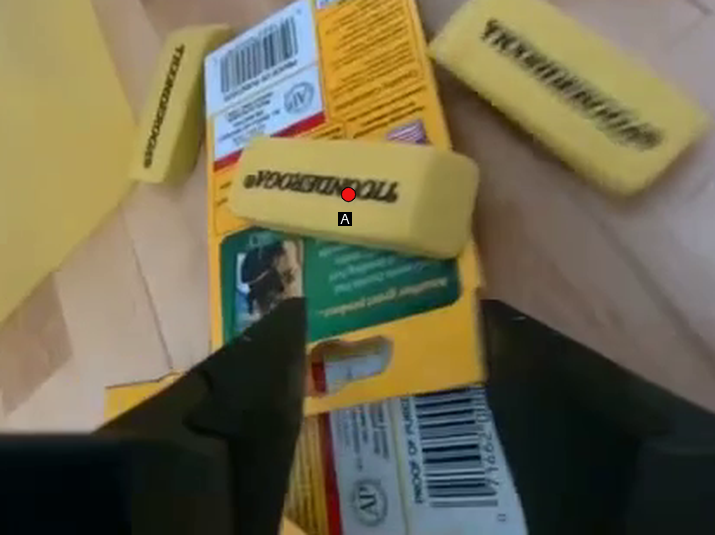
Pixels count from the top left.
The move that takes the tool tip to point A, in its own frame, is 9 mm left, 19 mm up and 21 mm forward.
